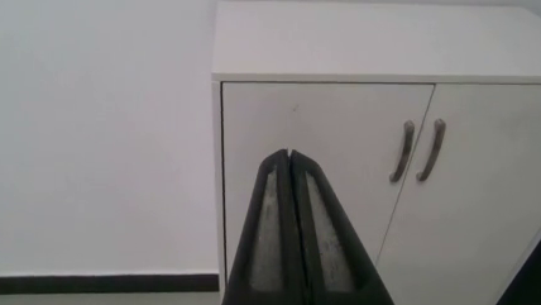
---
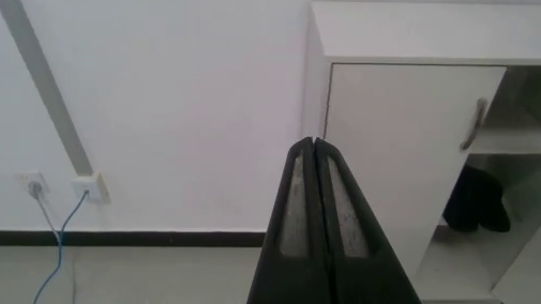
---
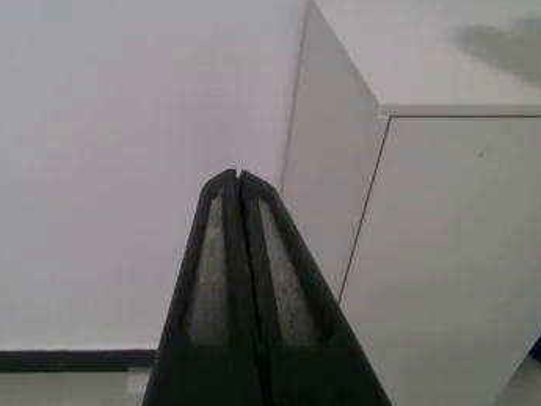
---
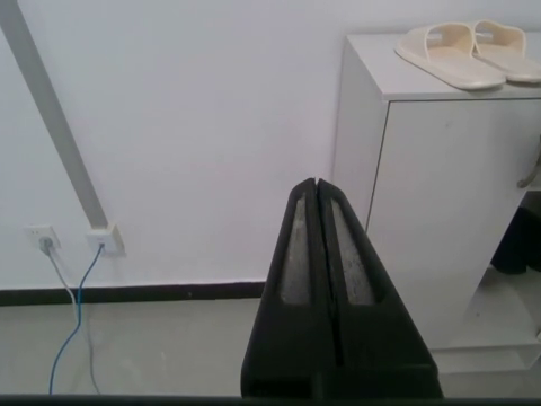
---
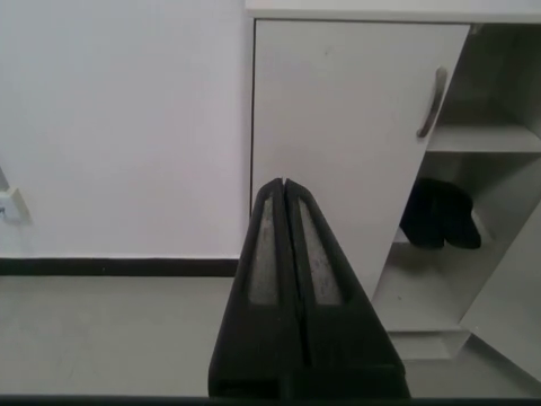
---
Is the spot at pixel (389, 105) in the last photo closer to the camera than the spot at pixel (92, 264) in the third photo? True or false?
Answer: True
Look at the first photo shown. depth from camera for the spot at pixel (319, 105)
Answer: ~49.9 cm
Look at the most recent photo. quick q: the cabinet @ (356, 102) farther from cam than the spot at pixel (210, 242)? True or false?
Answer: False
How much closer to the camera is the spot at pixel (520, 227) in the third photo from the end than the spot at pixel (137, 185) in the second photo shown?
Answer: 51.5 cm
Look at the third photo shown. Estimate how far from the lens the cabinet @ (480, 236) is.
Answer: ~50.5 cm
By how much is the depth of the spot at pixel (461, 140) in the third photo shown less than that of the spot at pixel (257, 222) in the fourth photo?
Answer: 56.0 cm
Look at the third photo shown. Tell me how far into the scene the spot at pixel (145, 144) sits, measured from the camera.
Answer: ~72.5 cm
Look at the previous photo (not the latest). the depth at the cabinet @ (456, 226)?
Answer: ~61.1 cm
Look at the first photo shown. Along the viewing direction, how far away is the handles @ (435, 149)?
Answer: ~55.2 cm
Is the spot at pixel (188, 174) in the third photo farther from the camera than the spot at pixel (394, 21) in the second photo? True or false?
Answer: True
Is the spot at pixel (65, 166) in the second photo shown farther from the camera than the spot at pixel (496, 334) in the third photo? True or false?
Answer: True
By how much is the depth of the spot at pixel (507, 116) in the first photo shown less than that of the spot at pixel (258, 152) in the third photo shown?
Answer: 22.7 cm
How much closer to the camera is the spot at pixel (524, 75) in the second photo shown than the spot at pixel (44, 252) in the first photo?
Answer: 20.9 cm
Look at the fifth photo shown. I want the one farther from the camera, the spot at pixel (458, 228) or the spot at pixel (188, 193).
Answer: The spot at pixel (188, 193)
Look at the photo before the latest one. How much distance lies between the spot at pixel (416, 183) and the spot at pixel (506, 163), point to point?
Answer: ~13.6 cm
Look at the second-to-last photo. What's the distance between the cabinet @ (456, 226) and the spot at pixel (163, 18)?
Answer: ~63.1 cm
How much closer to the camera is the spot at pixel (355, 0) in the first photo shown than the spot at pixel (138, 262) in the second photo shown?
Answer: 41.2 cm
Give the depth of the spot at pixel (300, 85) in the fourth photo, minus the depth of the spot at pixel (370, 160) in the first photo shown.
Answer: 19.1 cm
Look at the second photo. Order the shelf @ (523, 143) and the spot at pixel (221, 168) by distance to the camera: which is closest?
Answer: The shelf @ (523, 143)
